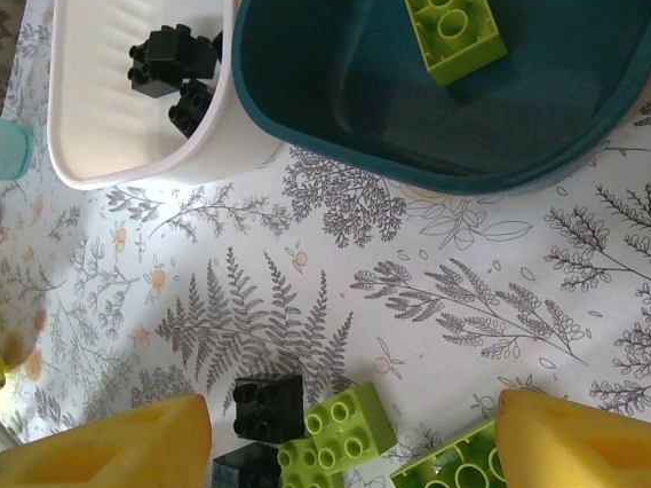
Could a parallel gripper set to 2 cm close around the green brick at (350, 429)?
No.
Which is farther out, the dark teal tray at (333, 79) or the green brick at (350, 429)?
The dark teal tray.
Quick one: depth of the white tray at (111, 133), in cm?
31.0 cm.
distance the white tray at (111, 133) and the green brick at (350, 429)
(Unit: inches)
10.1 in.
